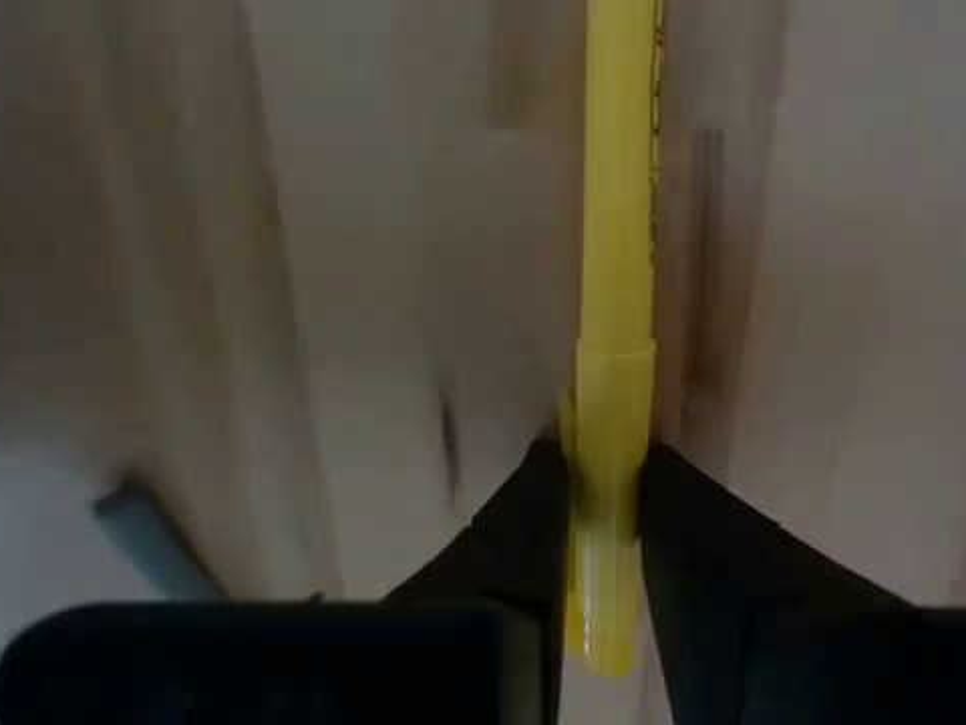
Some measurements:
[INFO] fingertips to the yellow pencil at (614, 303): 35 mm
